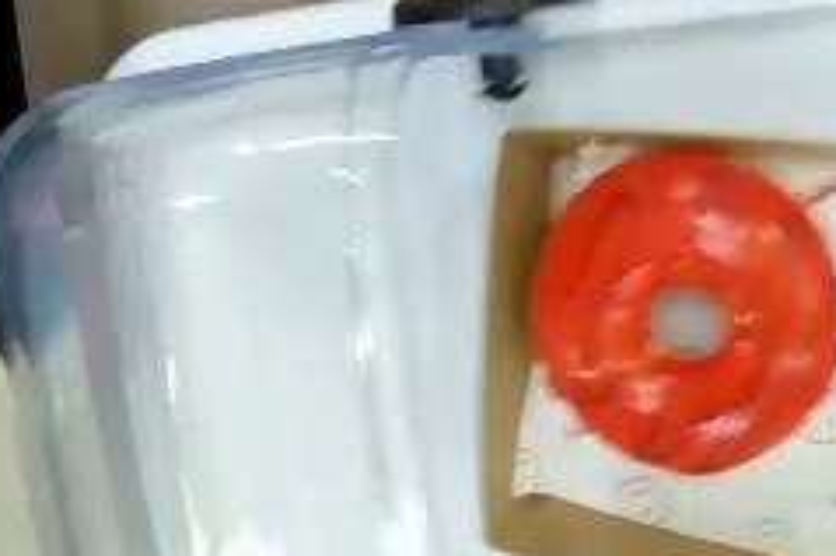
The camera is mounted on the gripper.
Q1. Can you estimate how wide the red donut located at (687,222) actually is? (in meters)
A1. Close to 0.090 meters.

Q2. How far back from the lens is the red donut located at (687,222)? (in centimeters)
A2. I'd say 34.7 centimeters.

